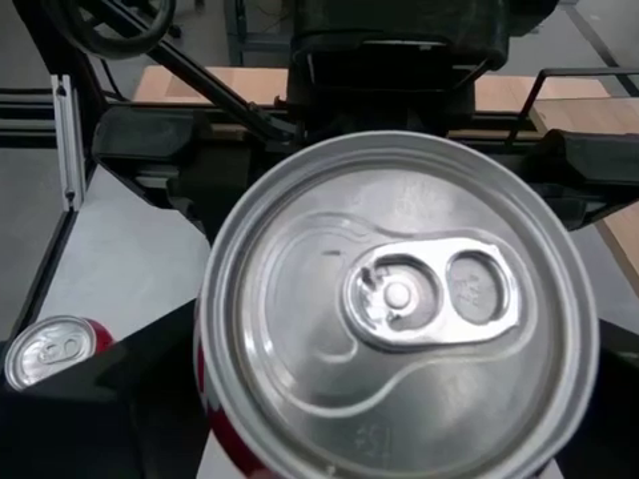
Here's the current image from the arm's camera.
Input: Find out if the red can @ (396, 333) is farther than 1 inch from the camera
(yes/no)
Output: yes
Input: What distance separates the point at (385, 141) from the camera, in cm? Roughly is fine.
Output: The camera is 7 centimetres from the point at (385, 141).
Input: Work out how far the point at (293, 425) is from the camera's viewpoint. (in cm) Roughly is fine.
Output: That's 6 centimetres.
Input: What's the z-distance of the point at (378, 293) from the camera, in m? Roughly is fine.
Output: Roughly 0.06 metres from the viewpoint.
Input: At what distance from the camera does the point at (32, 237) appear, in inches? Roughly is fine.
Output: Its depth is about 19 inches.
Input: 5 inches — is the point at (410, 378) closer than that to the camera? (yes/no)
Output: yes
